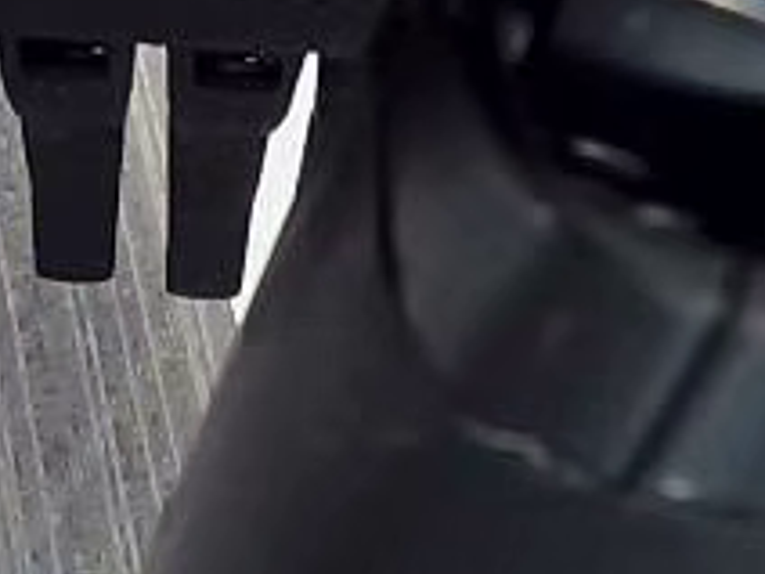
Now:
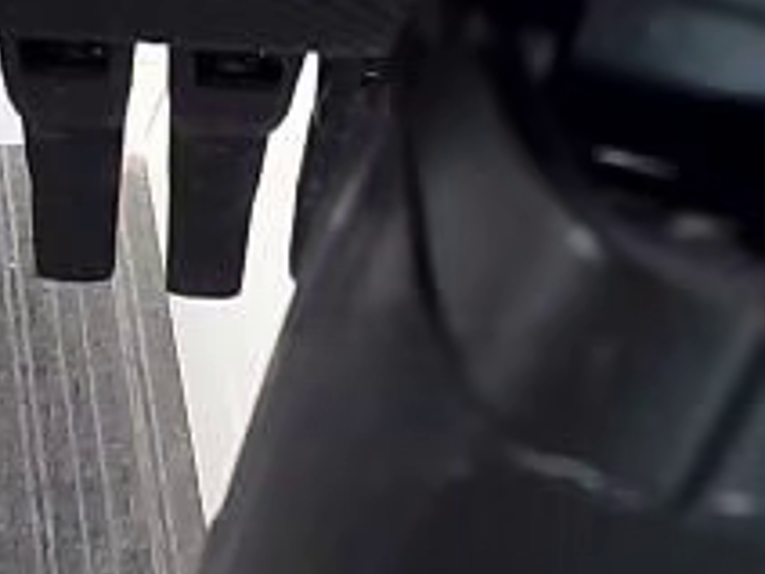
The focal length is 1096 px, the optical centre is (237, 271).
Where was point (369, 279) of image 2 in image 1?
on the gripper
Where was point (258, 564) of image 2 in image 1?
on the gripper
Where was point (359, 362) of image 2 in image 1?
on the gripper
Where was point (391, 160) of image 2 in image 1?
on the gripper
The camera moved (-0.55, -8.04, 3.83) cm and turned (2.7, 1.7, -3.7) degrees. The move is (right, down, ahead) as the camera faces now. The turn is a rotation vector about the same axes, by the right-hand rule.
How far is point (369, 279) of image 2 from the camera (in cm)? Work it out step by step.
Same point in image 1: it moves with the camera, so can't triangulate
Depth by eye ≈ 6.0 cm
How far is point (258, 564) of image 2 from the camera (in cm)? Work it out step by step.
Same point in image 1: it moves with the camera, so can't triangulate
Depth by eye ≈ 7.1 cm
